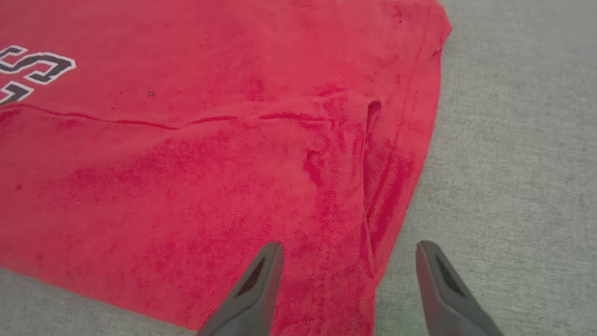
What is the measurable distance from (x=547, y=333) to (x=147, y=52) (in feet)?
0.899

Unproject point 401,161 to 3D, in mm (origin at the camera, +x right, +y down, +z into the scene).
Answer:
(53, -3, 165)

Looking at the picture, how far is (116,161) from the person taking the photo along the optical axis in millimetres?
176

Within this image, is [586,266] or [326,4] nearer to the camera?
[586,266]

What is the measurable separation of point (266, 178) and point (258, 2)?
0.136 m

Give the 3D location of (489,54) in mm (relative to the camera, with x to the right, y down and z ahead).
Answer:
(126, -75, 206)

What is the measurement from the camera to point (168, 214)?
0.535 ft

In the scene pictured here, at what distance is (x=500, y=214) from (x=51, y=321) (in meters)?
0.221

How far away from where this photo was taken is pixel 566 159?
15.9 centimetres

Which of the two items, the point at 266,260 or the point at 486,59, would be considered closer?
the point at 266,260

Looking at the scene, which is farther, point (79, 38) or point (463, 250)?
point (79, 38)

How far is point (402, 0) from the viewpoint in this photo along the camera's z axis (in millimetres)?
208

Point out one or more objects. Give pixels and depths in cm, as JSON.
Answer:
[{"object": "red shirt", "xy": [150, 175], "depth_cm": 17.2}]

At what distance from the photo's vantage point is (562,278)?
0.429 ft

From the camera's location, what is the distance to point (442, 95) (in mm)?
190

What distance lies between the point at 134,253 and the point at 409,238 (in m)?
0.129

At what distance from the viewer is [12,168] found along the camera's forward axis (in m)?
0.188

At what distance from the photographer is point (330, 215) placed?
14.7 centimetres
